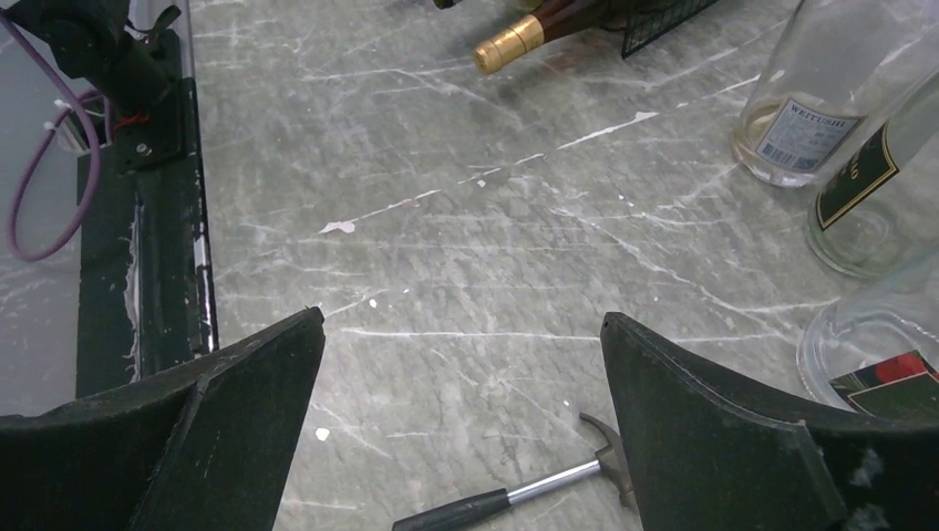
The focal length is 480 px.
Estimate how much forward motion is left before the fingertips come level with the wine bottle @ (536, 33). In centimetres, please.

Approx. 35.8 centimetres.

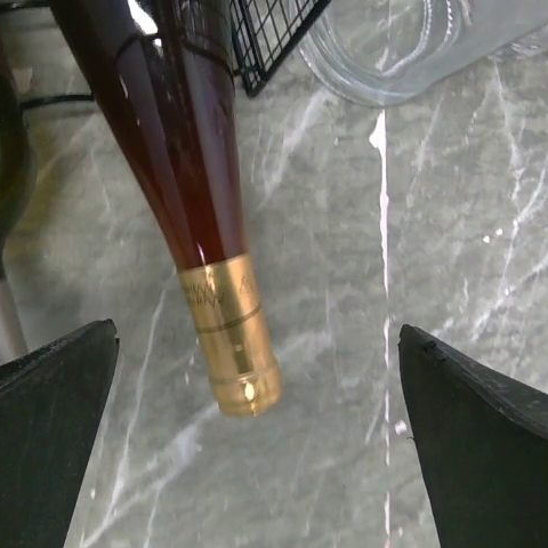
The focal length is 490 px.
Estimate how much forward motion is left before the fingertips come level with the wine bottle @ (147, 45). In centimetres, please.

Approx. 8.8 centimetres.

